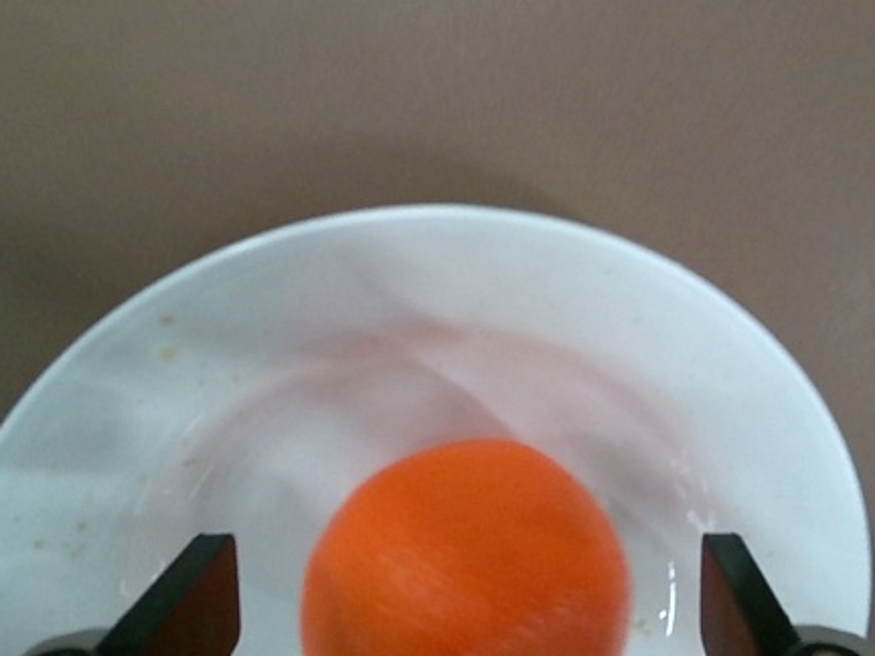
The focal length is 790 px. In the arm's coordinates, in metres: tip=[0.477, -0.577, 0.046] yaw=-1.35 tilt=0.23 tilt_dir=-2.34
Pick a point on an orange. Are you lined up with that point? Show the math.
Orange: pixel (464, 586)
Spot straight below the gripper: (471, 550)
Gap right in the picture: about -0.003 m
Gap up in the picture: about 0.002 m
Picture right, in the arm's axes = (cos(yaw), sin(yaw)) = (cos(-1.35), sin(-1.35)) = (0.219, -0.976)
Picture up, in the arm's axes = (-sin(yaw), cos(yaw)) = (0.976, 0.219)
Move = gap right * picture right + gap up * picture up = -0.003 * (0.219, -0.976) + 0.002 * (0.976, 0.219) = (0.001, 0.003) m
New position = tip + move = (0.477, -0.577) + (0.001, 0.003) = (0.478, -0.574) m
Distance to move = sqrt(0.001^2 + 0.003^2) = 0.003 m
Lined up (within 0.02 m)? 0.003 < 0.02, so yes
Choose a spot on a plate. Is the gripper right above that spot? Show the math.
Plate: pixel (272, 365)
Spot straight below the gripper: (471, 550)
Gap right in the picture: about -0.045 m
Gap up in the picture: about 0.029 m
Picture right, in the arm's axes = (cos(yaw), sin(yaw)) = (cos(-1.35), sin(-1.35)) = (0.219, -0.976)
Picture up, in the arm's axes = (-sin(yaw), cos(yaw)) = (0.976, 0.219)
Move = gap right * picture right + gap up * picture up = -0.045 * (0.219, -0.976) + 0.029 * (0.976, 0.219) = (0.018, 0.050) m
New position = tip + move = (0.477, -0.577) + (0.018, 0.050) = (0.495, -0.527) m
Distance to move = sqrt(0.018^2 + 0.050^2) = 0.053 m
Lined up (within 0.02 m)? 0.053 >= 0.02, so no
